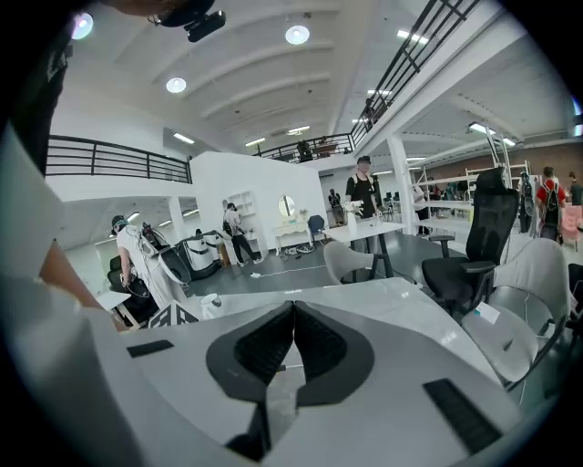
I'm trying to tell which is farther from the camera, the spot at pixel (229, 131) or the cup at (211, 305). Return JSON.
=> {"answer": "spot at pixel (229, 131)"}
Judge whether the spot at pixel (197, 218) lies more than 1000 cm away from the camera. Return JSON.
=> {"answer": false}
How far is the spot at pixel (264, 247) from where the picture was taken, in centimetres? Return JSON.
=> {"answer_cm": 380}
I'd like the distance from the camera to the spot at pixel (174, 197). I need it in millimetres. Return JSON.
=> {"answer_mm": 3125}
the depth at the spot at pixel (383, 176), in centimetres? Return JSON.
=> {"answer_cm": 662}
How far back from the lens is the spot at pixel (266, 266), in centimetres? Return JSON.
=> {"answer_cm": 303}
